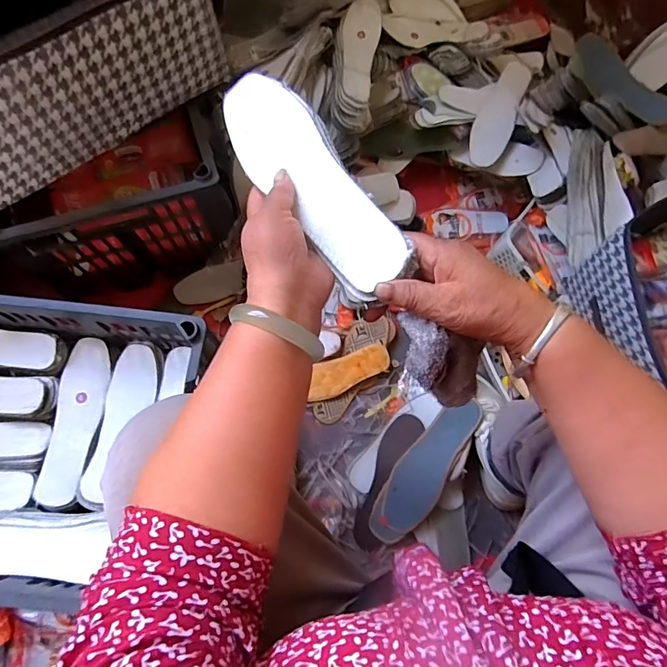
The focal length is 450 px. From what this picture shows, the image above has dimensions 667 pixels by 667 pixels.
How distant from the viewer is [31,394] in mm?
649

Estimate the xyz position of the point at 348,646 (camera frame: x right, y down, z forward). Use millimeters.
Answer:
(8, 174, 249)

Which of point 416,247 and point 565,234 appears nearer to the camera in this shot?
point 416,247

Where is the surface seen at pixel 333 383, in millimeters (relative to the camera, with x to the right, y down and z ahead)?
(-1, 91, 811)

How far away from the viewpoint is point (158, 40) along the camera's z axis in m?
0.556

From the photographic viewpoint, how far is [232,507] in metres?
0.275

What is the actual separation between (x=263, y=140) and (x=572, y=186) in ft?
2.074

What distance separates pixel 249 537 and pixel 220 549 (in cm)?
1.9

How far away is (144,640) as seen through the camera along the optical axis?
0.726 feet

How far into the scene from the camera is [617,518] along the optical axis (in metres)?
0.308

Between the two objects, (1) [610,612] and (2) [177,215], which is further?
(2) [177,215]

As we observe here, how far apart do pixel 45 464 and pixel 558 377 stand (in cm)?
65.8

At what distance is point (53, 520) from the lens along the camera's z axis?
56.4cm

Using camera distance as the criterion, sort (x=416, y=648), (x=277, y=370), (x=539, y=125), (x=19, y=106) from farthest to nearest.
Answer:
(x=539, y=125), (x=19, y=106), (x=277, y=370), (x=416, y=648)

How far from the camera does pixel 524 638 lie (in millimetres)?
247

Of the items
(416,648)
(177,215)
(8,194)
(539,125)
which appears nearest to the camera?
(416,648)

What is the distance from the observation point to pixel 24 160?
576 millimetres

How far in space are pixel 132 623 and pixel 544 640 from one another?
8.64 inches

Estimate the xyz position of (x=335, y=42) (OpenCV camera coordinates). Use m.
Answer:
(0.004, -0.531, 0.816)

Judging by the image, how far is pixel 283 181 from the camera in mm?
362

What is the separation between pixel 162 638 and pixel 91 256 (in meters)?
0.680

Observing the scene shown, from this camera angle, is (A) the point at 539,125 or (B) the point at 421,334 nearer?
(B) the point at 421,334

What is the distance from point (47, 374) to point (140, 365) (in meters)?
0.138
